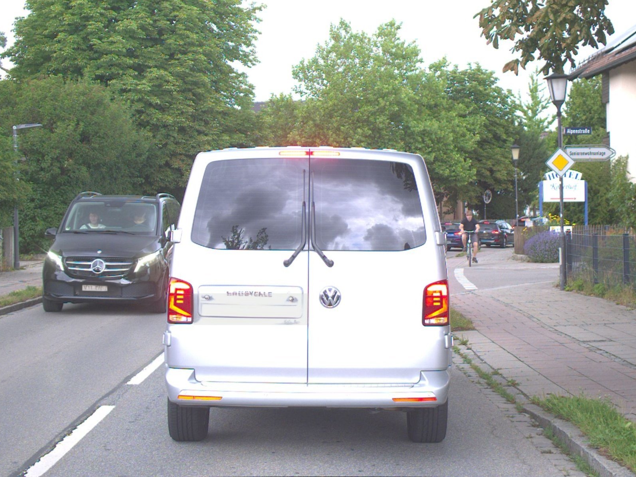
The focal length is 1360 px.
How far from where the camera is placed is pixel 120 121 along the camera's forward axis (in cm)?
4328

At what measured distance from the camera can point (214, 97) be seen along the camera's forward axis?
186ft

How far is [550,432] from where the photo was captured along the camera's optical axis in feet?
32.4

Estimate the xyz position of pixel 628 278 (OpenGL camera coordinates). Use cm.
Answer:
(508, -65, -2232)

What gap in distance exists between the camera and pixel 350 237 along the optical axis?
8334 millimetres

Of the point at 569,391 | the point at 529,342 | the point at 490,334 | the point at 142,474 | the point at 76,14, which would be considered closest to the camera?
the point at 142,474

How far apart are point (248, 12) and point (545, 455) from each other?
5270cm

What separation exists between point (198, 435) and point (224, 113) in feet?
159

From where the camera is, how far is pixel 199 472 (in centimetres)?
816

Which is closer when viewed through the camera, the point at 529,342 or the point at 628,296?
the point at 529,342

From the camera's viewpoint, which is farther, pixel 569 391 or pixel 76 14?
pixel 76 14

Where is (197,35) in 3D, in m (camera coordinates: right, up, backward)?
(-4.92, 8.25, -55.70)

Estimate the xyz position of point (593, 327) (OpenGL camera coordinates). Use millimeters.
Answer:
(3696, -1185, -18270)

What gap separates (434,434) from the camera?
8.53 m

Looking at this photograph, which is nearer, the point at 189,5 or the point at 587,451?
the point at 587,451

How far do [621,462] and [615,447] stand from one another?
1.01 feet

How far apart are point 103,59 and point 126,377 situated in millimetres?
43940

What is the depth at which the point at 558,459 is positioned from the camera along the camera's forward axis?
8754mm

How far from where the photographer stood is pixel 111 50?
55466 mm

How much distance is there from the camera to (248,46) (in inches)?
2355

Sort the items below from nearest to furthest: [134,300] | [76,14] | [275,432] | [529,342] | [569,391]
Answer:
1. [275,432]
2. [569,391]
3. [529,342]
4. [134,300]
5. [76,14]

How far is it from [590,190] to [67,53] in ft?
73.3

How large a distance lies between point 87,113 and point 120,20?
1394cm
